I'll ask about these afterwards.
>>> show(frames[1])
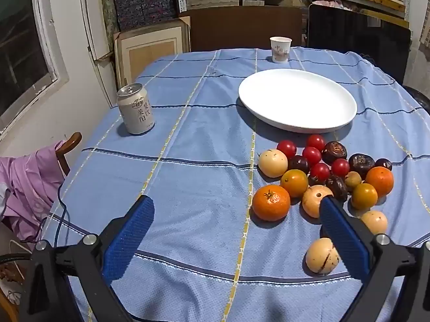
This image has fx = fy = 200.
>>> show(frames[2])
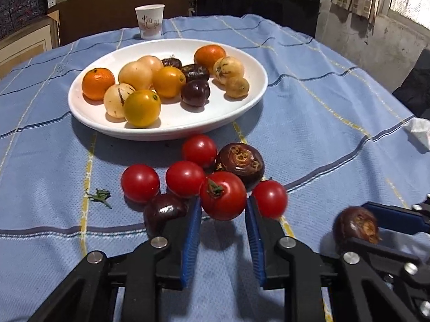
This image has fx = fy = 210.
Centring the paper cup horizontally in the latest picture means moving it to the right.
